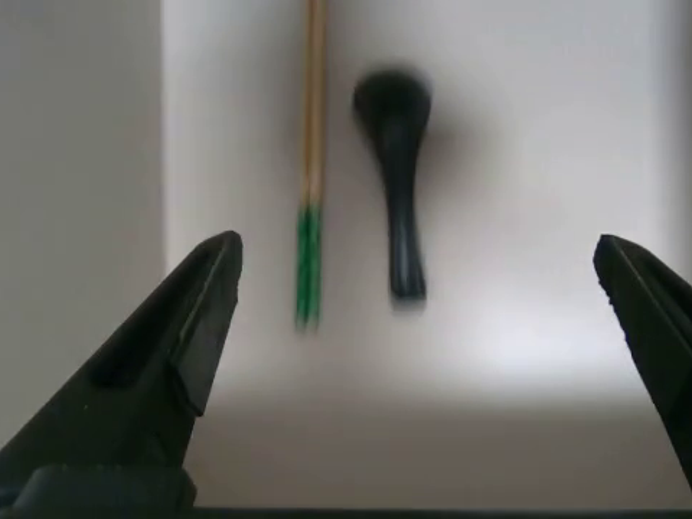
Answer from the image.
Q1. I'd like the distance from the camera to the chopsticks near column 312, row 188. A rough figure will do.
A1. about 29 cm

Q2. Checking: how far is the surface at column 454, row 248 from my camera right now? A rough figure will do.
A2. about 29 cm

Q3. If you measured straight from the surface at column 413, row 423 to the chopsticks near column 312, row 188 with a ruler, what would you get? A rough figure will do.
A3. about 16 cm

